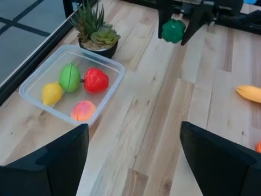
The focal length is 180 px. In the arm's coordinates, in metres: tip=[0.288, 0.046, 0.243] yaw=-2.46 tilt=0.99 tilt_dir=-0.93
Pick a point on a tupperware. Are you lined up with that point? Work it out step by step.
Tupperware: at (35, 82)
Where the gripper would land if lowered vertically: (115, 195)
Offset right in the image ≈ -0.172 m
Offset up in the image ≈ 0.199 m
Image right, in the arm's axes = (cos(yaw), sin(yaw)) = (cos(-2.46), sin(-2.46)) = (-0.777, -0.630)
Image up, in the arm's axes = (-sin(yaw), cos(yaw)) = (0.630, -0.777)
Move = offset right * image right + offset up * image up = -0.172 * (-0.777, -0.630) + 0.199 * (0.630, -0.777) = (0.259, -0.046) m
Goal = tip + move = (0.288, 0.046) + (0.259, -0.046) = (0.547, 0.000) m
Distance to move = sqrt(0.259^2 + (-0.046)^2) = 0.263 m
Lined up (within 0.02 m)? 0.263 >= 0.02, so no
